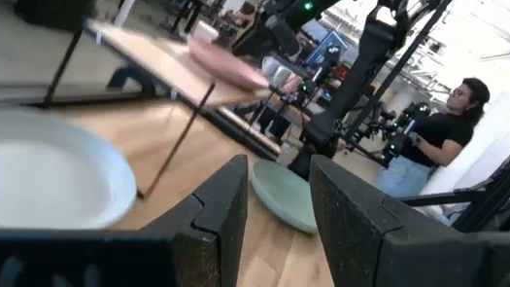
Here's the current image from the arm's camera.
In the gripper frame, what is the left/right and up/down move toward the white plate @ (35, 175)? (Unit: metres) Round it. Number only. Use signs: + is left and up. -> (0.25, -0.12)
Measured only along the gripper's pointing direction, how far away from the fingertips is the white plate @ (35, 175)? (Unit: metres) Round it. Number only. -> 0.20
